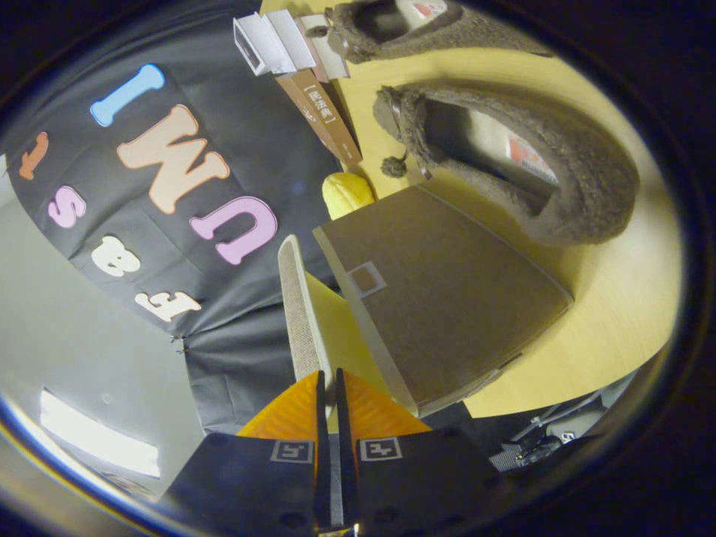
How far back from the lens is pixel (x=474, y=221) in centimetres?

Its depth is about 23.7 cm.

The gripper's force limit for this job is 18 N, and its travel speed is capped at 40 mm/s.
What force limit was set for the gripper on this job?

18 N

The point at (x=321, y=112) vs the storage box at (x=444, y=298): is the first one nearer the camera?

No

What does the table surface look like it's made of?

It looks like light-coloured wood or a wood-effect laminate.

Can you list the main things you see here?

I see a pair of fuzzy brown shoes, an open brown box, some smaller boxes, a yellow object and colourful letters on a black sheet.

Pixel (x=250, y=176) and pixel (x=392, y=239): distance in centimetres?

Roughly 77.7 cm.

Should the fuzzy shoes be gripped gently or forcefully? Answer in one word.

Gently

